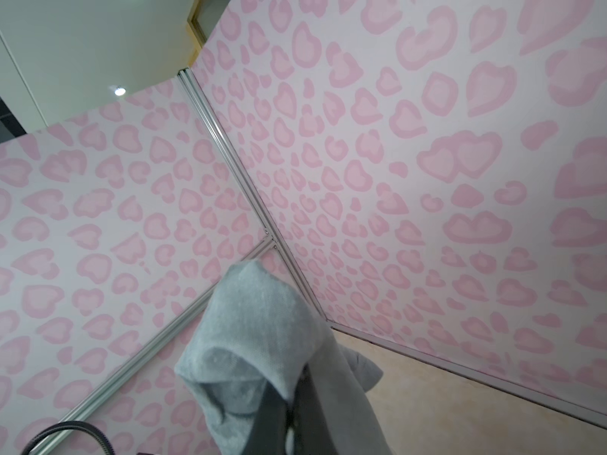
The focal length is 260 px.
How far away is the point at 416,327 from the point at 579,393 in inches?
11.60

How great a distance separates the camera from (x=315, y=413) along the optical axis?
0.221ft

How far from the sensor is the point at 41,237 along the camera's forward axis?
542 mm

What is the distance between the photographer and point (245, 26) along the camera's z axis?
0.55m

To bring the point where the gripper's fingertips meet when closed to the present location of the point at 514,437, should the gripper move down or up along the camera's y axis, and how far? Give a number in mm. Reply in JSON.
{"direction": "down", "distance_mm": 325}

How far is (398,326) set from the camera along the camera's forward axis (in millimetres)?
762

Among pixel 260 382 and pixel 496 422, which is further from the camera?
pixel 496 422

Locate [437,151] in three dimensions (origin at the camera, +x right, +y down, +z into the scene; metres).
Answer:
(0.226, -0.121, 0.449)

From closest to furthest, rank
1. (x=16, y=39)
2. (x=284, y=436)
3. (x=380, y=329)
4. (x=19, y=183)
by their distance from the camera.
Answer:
(x=284, y=436) < (x=19, y=183) < (x=380, y=329) < (x=16, y=39)

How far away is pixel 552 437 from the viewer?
1.605 ft

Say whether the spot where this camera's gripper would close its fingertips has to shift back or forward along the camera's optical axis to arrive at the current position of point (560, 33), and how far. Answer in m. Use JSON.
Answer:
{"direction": "forward", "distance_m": 0.209}

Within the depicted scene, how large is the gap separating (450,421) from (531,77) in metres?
0.62

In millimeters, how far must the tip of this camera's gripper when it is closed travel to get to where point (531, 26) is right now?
439

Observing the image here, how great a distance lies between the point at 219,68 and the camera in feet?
2.17

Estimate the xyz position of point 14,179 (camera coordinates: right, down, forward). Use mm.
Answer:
(-634, -100, 515)

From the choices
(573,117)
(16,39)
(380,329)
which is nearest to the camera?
(573,117)

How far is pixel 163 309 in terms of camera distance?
696mm

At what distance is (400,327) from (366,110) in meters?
0.57

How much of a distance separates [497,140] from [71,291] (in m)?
0.90

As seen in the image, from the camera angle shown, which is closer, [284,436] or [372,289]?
[284,436]

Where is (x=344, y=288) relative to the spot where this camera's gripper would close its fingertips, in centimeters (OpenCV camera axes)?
(13.7, 13.7, 74.8)

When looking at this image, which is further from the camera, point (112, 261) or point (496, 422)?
point (112, 261)

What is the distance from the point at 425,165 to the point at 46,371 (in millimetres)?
909

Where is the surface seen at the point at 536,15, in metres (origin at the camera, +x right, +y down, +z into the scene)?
(0.262, -0.225, 0.307)

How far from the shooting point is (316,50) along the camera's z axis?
485 mm

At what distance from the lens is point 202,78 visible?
2.373ft

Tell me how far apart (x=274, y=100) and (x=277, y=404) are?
63.8cm
